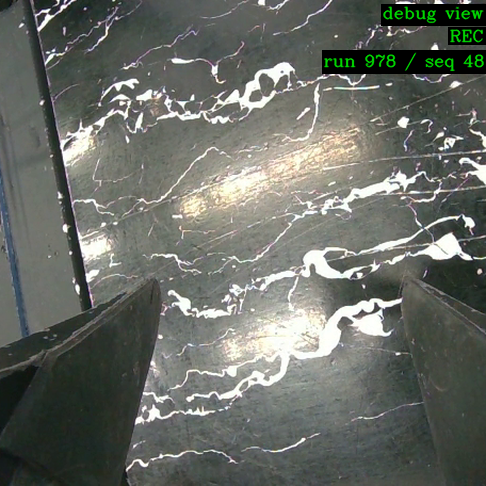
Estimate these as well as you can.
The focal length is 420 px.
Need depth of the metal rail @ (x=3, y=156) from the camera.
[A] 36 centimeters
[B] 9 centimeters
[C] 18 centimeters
A
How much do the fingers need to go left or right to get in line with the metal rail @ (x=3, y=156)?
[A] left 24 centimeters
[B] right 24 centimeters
A
